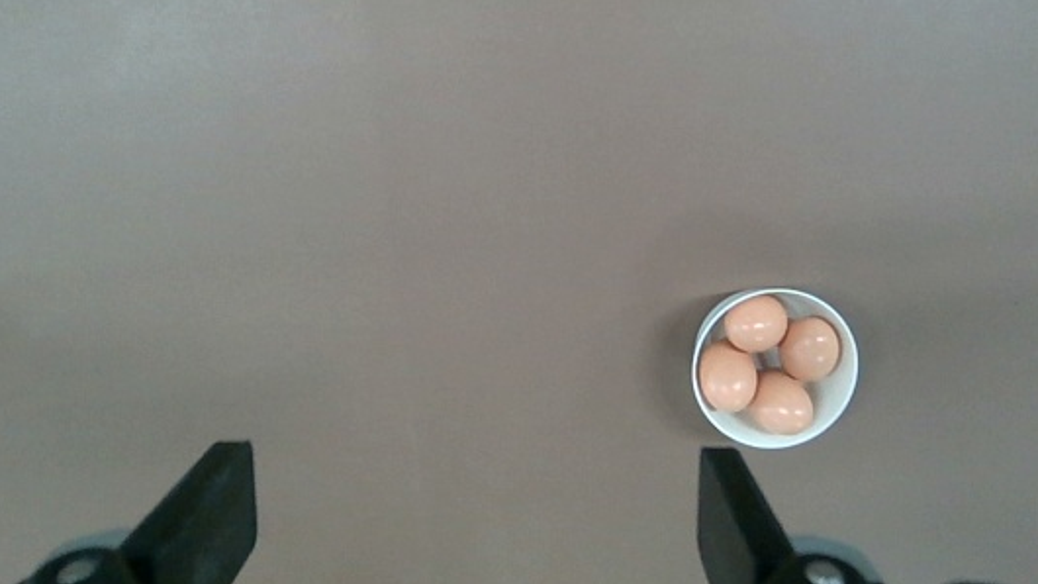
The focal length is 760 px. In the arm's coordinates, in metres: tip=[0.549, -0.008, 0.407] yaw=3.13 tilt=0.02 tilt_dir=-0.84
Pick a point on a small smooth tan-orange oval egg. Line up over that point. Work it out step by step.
Small smooth tan-orange oval egg: pixel (809, 349)
Spot straight below the gripper: (522, 212)
Gap right in the image ≈ 0.205 m
Gap up in the image ≈ -0.097 m
Image right, in the arm's axes = (cos(yaw), sin(yaw)) = (cos(3.13), sin(3.13)) = (-1.000, 0.012)
Image up, in the arm's axes = (-sin(yaw), cos(yaw)) = (-0.012, -1.000)
Move = gap right × image right + gap up × image up = 0.205 × (-1.000, 0.012) + (-0.097) × (-0.012, -1.000) = (-0.204, 0.099) m
New position = tip + move = (0.549, -0.008) + (-0.204, 0.099) = (0.345, 0.091) m
Distance to move = √((-0.204)² + 0.099²) = 0.227 m
Lined up to begin with (within 0.02 m)? 0.227 ≥ 0.02, so no
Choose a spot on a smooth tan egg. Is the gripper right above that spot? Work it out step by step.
Smooth tan egg: pixel (727, 369)
Spot straight below the gripper: (522, 212)
Gap right in the image ≈ 0.145 m
Gap up in the image ≈ -0.107 m
Image right, in the arm's axes = (cos(yaw), sin(yaw)) = (cos(3.13), sin(3.13)) = (-1.000, 0.012)
Image up, in the arm's axes = (-sin(yaw), cos(yaw)) = (-0.012, -1.000)
Move = gap right × image right + gap up × image up = 0.145 × (-1.000, 0.012) + (-0.107) × (-0.012, -1.000) = (-0.144, 0.109) m
New position = tip + move = (0.549, -0.008) + (-0.144, 0.109) = (0.405, 0.101) m
Distance to move = √((-0.144)² + 0.109²) = 0.181 m
Lined up (within 0.02 m)? 0.181 ≥ 0.02, so no
